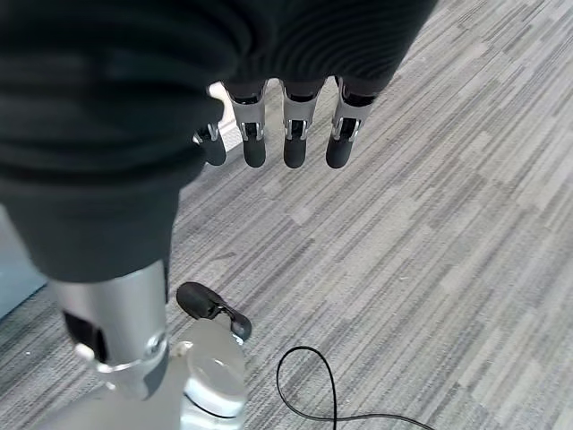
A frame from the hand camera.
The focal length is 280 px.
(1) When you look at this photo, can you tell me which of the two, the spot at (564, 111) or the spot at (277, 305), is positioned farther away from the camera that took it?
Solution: The spot at (564, 111)
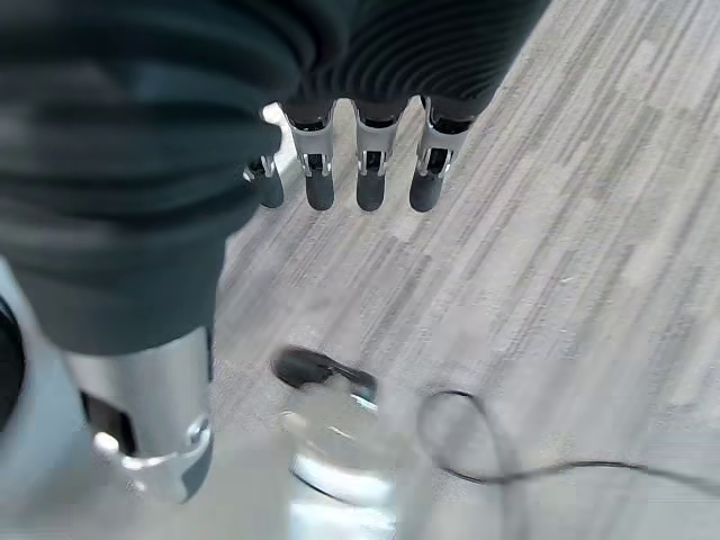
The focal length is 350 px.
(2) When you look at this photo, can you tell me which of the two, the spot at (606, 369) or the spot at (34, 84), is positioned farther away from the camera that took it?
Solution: The spot at (606, 369)
